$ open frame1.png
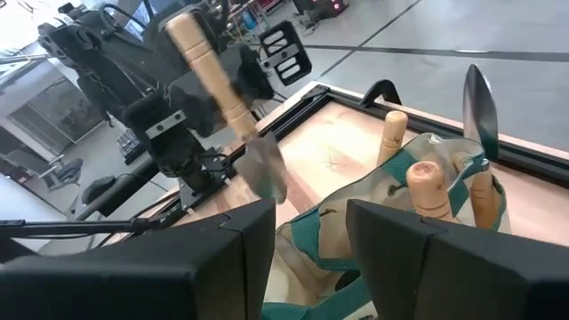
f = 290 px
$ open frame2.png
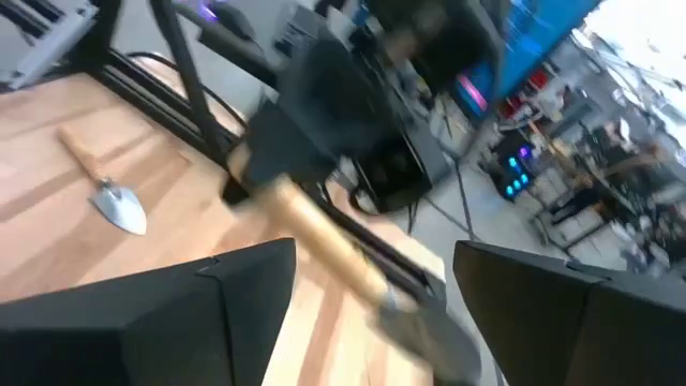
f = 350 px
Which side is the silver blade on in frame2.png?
Left
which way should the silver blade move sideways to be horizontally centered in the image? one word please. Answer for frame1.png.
Left
